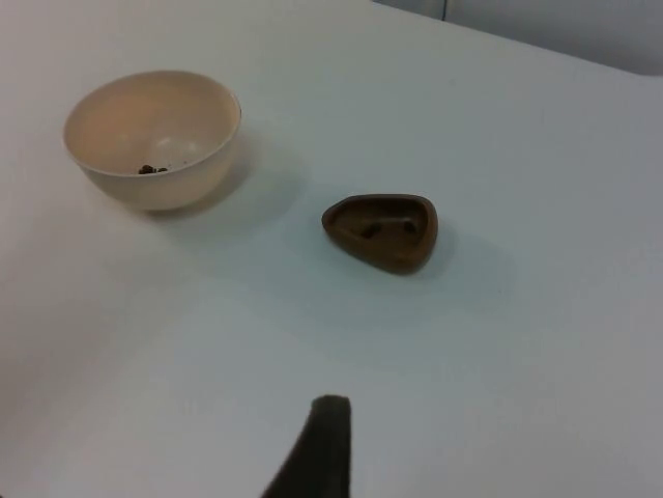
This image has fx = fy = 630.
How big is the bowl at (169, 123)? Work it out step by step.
True size ~ 14.1 cm
Opposite edges: (66, 124), (233, 152)
Size in the image = sqrt((233 - 66)**2 + (152 - 124)**2) = 169 px
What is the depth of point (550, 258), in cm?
51.3
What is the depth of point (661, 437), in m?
0.41
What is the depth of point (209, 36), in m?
0.75
